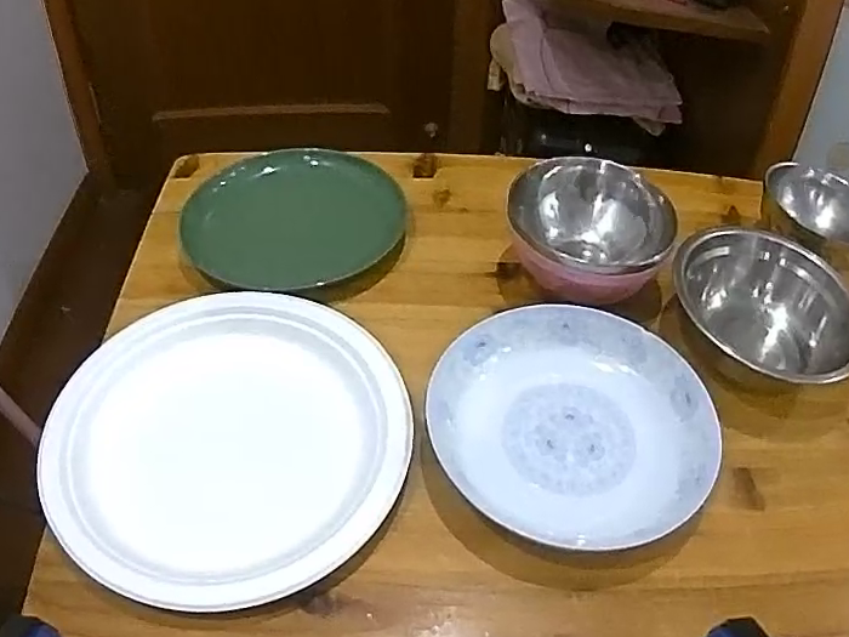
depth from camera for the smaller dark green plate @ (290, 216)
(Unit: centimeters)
57.6
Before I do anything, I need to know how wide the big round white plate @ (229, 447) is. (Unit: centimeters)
22.9
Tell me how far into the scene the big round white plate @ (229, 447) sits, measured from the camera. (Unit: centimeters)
45.2
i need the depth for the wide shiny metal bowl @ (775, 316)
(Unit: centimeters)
50.0
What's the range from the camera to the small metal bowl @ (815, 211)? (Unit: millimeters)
543
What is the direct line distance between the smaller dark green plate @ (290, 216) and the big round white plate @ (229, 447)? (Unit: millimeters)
217
